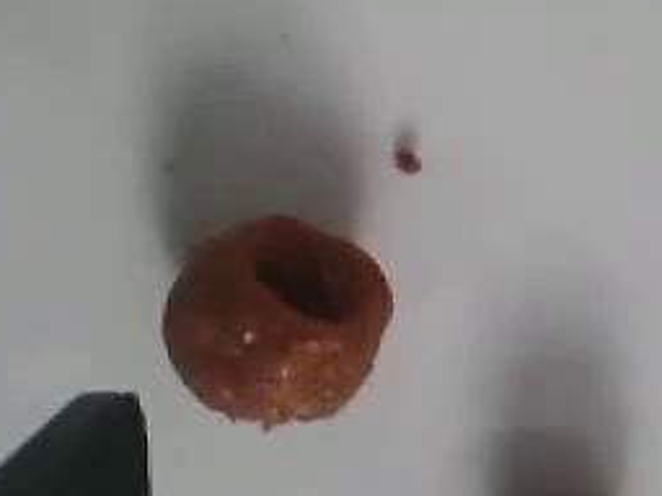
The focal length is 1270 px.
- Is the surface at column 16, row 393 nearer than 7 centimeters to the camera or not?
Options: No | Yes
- No
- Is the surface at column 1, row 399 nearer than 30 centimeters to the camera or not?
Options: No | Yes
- Yes
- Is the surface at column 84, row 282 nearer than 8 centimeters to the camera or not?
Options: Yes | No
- No
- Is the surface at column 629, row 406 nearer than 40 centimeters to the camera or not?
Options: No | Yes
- Yes
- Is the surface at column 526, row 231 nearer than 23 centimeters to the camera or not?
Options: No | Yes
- Yes
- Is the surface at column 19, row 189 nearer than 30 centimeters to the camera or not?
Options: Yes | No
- Yes
